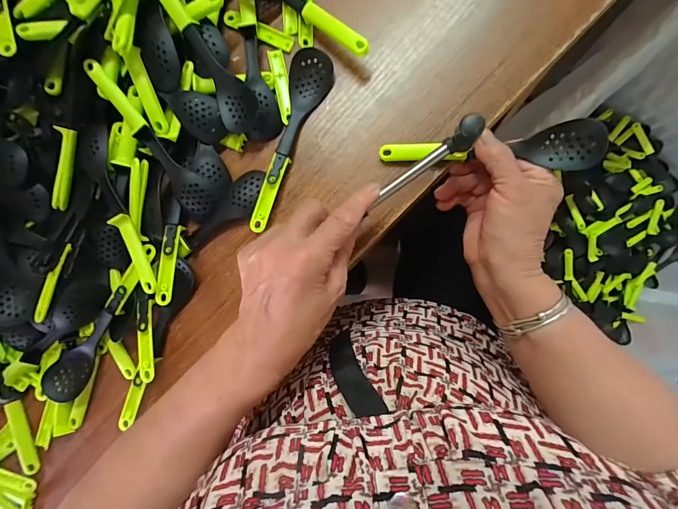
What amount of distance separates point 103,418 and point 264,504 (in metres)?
0.273

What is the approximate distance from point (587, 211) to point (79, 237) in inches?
35.31

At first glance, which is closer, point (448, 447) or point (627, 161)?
point (448, 447)

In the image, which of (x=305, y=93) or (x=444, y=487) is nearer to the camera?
(x=444, y=487)

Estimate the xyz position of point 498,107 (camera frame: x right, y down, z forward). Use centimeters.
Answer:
(14.3, -13.1, 30.4)

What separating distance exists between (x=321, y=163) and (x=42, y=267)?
297 mm

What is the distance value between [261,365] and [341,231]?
0.382 feet

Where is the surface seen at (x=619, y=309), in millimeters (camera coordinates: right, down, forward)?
(728, 141, 883)

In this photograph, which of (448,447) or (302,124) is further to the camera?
(302,124)

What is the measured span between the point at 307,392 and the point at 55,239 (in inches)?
11.25

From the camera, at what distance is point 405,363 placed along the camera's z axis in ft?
0.950

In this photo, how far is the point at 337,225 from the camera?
0.243 meters

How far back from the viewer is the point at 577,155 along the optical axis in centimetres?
27.8

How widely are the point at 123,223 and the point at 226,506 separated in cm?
25.5

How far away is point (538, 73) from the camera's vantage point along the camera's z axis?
299 millimetres

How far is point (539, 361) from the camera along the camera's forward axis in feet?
0.946

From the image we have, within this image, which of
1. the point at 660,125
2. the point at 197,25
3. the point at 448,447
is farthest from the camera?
the point at 660,125

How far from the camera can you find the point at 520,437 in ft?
0.673

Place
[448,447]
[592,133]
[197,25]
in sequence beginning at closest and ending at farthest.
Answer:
[448,447] < [592,133] < [197,25]

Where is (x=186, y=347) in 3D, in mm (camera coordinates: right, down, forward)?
(-152, 92, 340)

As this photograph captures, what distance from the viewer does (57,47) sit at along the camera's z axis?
31.8 centimetres

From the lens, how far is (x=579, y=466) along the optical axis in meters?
0.189

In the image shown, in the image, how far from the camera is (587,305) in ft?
2.777
